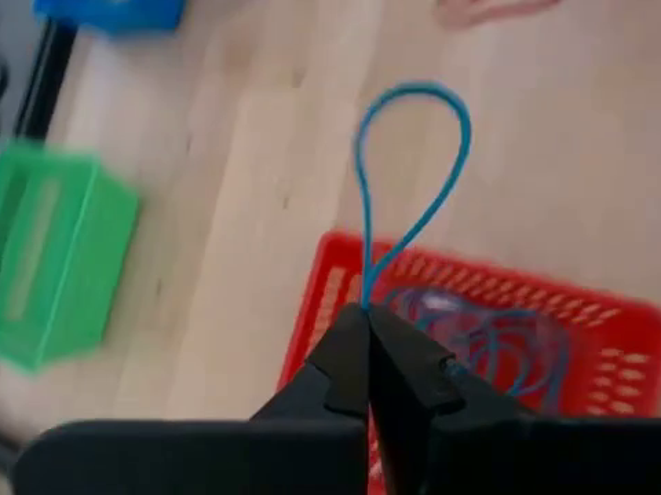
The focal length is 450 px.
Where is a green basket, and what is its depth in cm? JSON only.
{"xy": [29, 311], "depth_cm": 35.7}
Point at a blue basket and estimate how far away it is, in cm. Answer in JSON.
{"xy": [127, 21], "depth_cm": 35.5}
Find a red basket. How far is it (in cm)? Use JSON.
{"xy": [616, 327], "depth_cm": 19.8}
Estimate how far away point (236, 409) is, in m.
0.285
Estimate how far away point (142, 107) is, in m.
0.362
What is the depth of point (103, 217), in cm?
31.5
